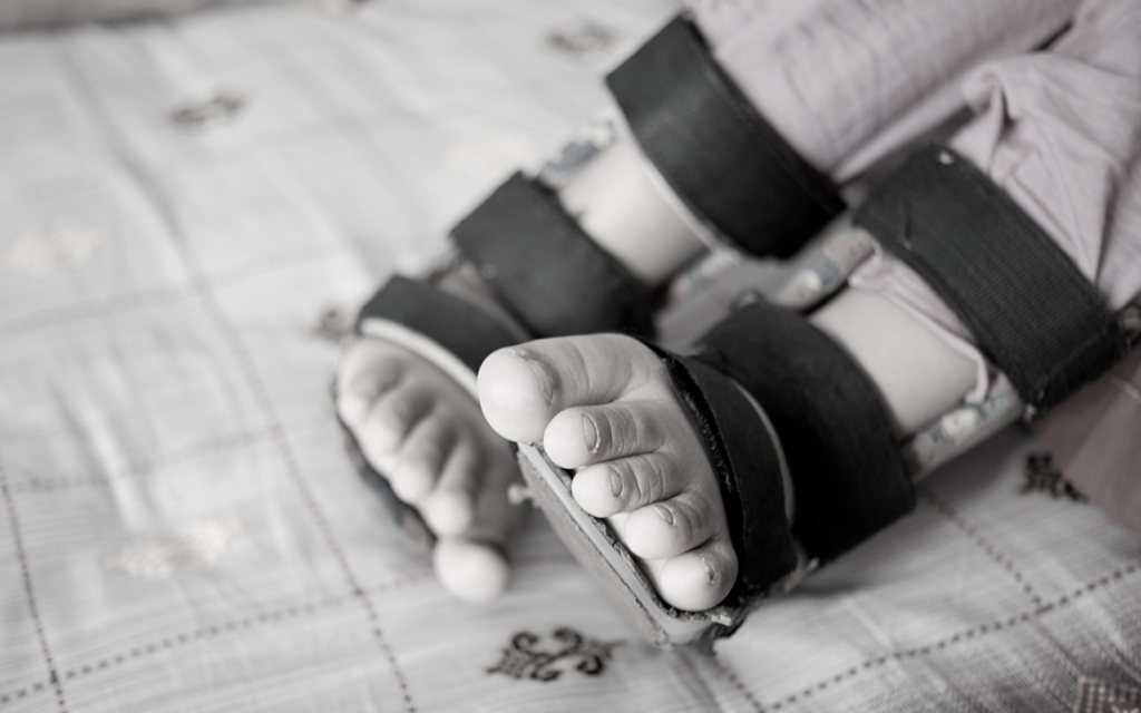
what is distance of the black velcro strap at (996, 274) to the camera ~33.8 centimeters.
